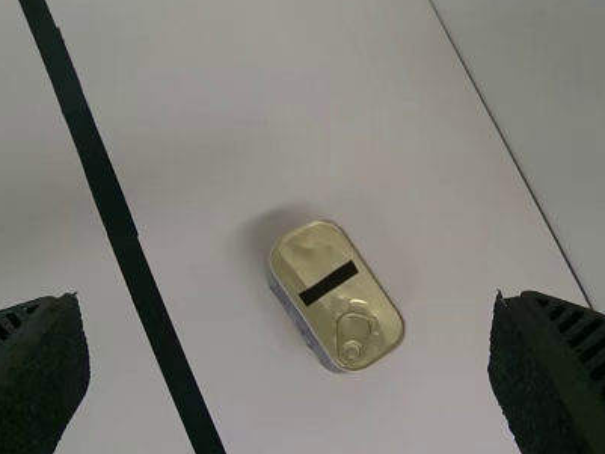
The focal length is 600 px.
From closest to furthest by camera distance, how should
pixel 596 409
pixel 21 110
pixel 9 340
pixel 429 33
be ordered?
pixel 596 409, pixel 9 340, pixel 21 110, pixel 429 33

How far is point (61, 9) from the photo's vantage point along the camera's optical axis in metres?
0.476

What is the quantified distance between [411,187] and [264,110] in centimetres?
12.9

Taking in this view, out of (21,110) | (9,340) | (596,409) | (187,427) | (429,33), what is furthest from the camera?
(429,33)

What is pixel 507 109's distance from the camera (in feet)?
1.577

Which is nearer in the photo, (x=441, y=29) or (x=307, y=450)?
(x=307, y=450)

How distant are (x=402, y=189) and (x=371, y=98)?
81 mm

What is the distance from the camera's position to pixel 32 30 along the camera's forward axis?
18.40 inches

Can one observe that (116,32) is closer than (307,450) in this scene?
No

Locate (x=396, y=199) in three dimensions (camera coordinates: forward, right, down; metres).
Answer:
(0.463, 0.073, -0.021)

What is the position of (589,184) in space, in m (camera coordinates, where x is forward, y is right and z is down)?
(0.423, 0.208, -0.031)

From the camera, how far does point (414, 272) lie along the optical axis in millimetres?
445

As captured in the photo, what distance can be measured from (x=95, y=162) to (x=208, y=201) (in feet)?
0.280

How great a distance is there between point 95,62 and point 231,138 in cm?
11.8

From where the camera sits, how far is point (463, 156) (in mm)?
484

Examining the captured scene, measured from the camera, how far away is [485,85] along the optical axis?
49.8cm

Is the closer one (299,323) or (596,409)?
(596,409)

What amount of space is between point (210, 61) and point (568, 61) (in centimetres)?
26.6

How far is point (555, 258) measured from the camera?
0.465 meters

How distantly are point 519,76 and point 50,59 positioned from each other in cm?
35.6

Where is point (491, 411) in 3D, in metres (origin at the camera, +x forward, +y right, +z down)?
(0.417, 0.138, 0.134)

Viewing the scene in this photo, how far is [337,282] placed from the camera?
15.22 inches

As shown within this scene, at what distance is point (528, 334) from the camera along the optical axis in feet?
0.314
